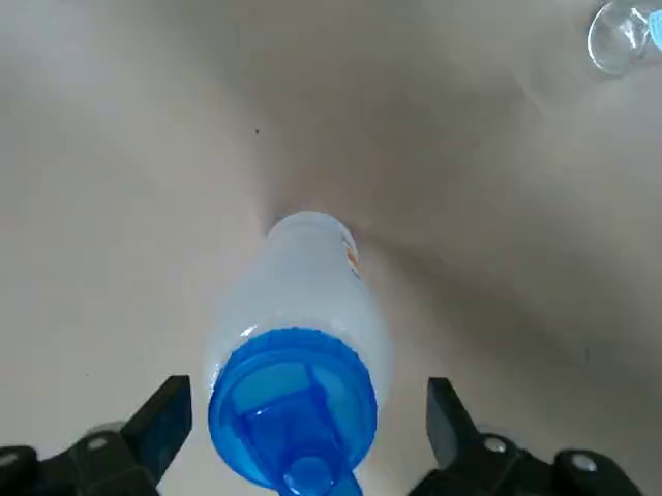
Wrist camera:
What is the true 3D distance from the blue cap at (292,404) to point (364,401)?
around 26 millimetres

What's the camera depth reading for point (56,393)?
around 407 millimetres

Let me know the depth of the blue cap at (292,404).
around 135 millimetres

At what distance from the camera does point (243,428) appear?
around 137 millimetres

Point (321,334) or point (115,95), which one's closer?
point (321,334)

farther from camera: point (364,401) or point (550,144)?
point (550,144)

